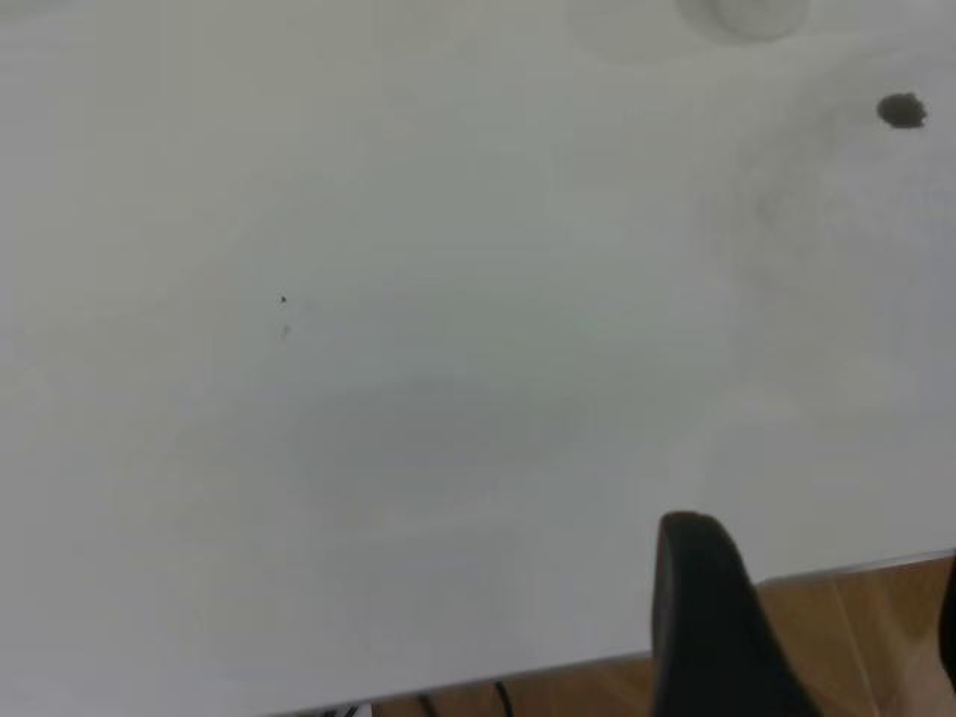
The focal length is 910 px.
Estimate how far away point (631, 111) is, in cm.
60.7
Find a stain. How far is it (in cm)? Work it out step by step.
Pixel: (901, 111)
Edge pixels: (877, 110), (926, 110)
Apparent span = 926 - 877 = 49 px
Physical span ≈ 3.2 cm
Distance from the camera = focal length × physical span / apparent span = 910 × 3.2 / 49 = 59.4 cm
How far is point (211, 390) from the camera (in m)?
0.529
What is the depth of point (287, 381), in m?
0.530
